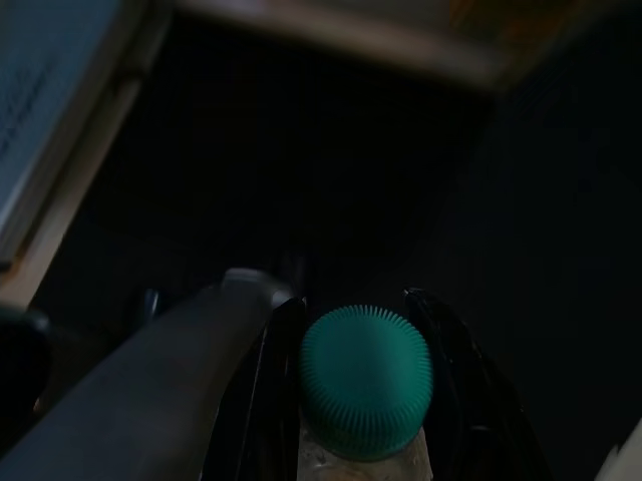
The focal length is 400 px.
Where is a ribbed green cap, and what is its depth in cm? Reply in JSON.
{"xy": [364, 363], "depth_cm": 7.6}
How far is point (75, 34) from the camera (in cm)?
53.1
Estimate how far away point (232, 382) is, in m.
0.073
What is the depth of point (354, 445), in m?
0.072
